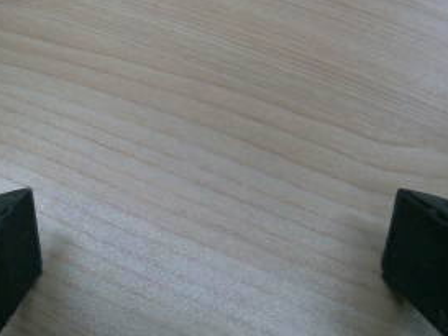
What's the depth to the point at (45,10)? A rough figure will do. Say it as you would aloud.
Thirteen centimetres
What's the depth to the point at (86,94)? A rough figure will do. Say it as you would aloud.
Eleven centimetres
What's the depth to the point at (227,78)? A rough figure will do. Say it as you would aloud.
Twelve centimetres
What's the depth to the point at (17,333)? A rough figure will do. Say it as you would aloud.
Eight centimetres
